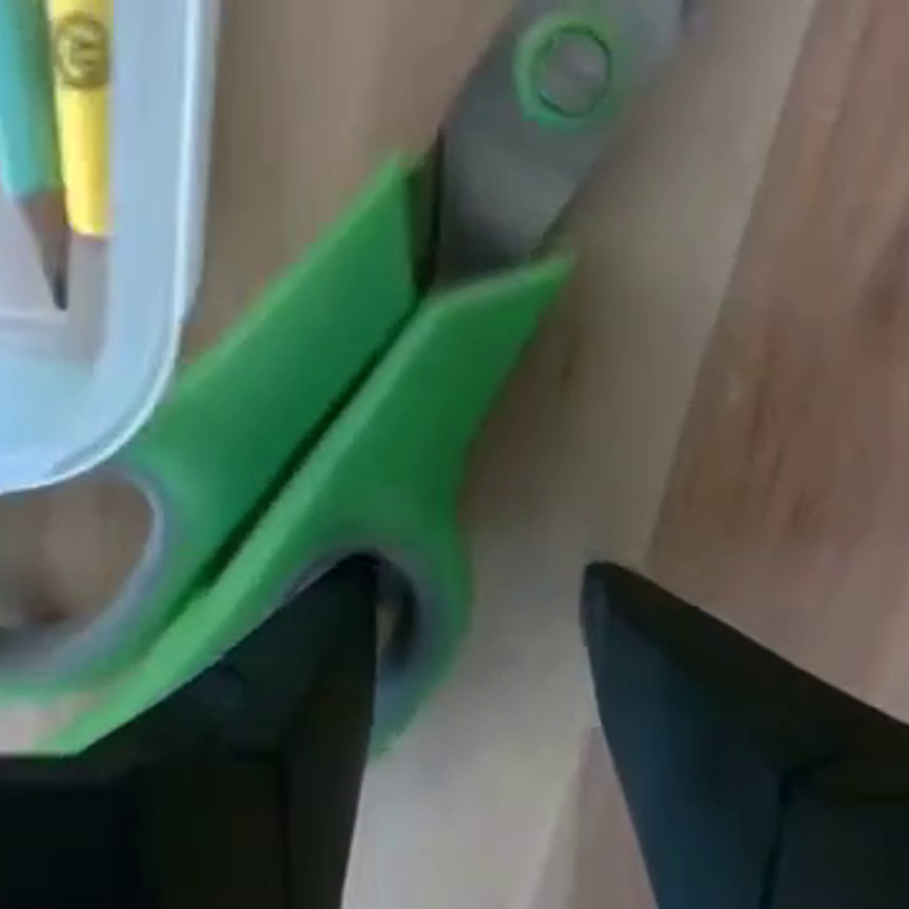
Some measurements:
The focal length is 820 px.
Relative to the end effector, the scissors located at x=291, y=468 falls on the left.
